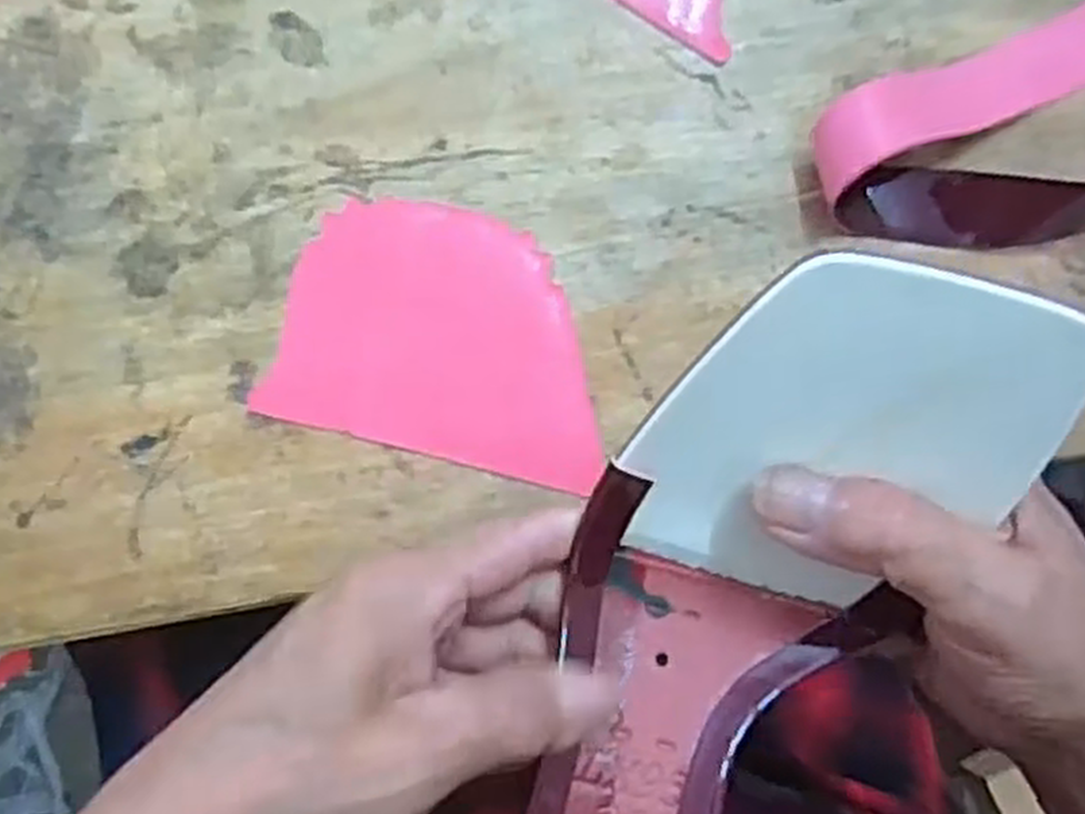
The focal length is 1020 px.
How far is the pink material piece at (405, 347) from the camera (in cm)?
36.7
